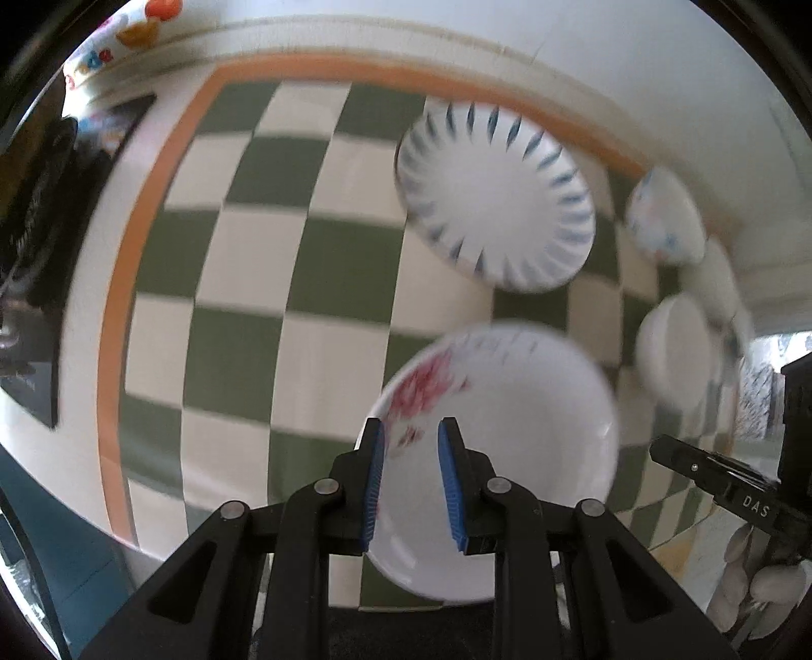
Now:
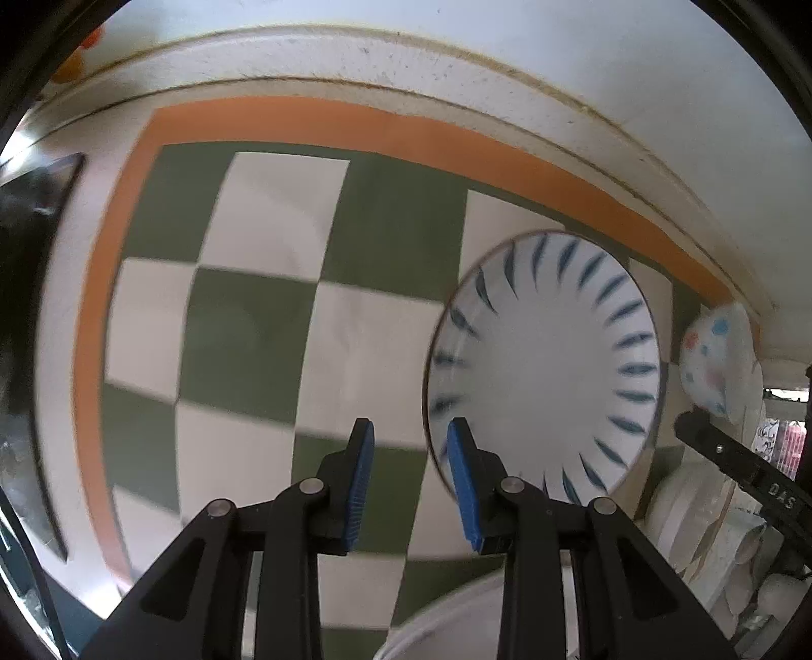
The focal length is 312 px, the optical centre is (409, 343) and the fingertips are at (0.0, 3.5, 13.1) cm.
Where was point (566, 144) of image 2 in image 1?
[496, 76]
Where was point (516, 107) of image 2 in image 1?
[457, 58]
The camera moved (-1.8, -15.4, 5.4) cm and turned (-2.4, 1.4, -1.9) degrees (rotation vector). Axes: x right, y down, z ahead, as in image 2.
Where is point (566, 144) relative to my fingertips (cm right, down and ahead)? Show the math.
Match in image 1: (496, 76)
Lens distortion: too large to triangulate
Depth by eye ≈ 18.3 cm
Right of the camera ≈ 12.2 cm
Down from the camera ≈ -15.4 cm
Offset = (right, down, depth) - fingertips = (12.2, -15.4, 18.3) - (0.0, 3.5, 13.1) = (12.2, -18.9, 5.2) cm
Between the fingers? no
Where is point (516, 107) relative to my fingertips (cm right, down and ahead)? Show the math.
Match in image 1: (457, 58)
Lens distortion: too large to triangulate
Depth by eye ≈ 16.3 cm
Right of the camera ≈ 7.6 cm
Down from the camera ≈ -16.5 cm
Offset = (right, down, depth) - fingertips = (7.6, -16.5, 16.3) - (0.0, 3.5, 13.1) = (7.6, -20.0, 3.2) cm
Between the fingers? no
